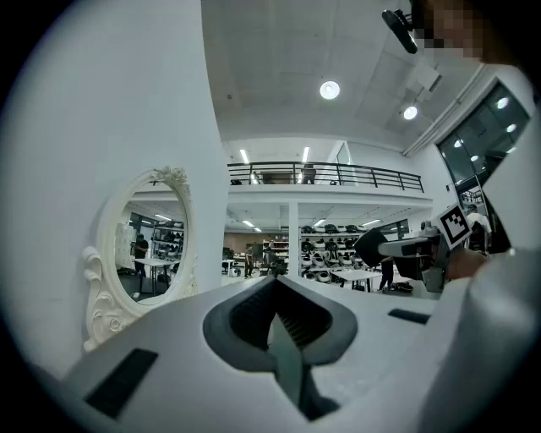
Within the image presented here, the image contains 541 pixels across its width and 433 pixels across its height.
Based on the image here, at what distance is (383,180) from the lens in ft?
10.71

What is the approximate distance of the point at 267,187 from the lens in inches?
130.11

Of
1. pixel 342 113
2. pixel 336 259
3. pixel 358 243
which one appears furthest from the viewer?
pixel 342 113

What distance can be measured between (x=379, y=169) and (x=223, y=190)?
15.393 ft

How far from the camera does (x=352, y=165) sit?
3.54 m

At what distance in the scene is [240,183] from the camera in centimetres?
367.7

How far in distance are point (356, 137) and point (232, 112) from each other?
174.88 inches

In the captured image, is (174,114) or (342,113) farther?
(342,113)

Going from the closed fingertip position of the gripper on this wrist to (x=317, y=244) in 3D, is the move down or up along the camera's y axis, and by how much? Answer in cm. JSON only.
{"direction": "down", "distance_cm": 71.0}

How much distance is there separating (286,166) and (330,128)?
7.374 ft

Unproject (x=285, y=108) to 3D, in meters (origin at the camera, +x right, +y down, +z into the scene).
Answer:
(0.432, -3.457, 3.466)

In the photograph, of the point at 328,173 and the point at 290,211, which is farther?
the point at 328,173

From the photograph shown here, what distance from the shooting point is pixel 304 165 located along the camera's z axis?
11.977 ft

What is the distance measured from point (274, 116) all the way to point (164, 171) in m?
4.49

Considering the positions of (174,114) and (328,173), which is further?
(328,173)

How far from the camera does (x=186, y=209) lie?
678 millimetres

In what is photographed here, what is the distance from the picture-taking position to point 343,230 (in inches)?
122.52

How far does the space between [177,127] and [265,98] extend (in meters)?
4.21

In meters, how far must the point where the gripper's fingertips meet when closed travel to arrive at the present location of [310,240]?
3.30

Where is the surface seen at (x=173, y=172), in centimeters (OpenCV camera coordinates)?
(-47.3, -20.3, 50.9)

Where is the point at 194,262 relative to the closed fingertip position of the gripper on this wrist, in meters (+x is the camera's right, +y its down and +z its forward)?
(-0.507, 0.260, 0.614)

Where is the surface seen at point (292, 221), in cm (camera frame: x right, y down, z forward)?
(48.5, 18.9, 306.0)

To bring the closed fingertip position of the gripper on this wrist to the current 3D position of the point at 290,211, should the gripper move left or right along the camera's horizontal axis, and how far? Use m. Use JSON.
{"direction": "right", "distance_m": 0.445}

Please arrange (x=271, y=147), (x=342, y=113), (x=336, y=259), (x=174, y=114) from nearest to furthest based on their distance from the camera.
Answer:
(x=174, y=114) < (x=336, y=259) < (x=342, y=113) < (x=271, y=147)

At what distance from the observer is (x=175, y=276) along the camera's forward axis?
59.5cm

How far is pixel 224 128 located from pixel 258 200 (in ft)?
10.49

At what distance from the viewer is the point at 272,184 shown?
10.935 feet
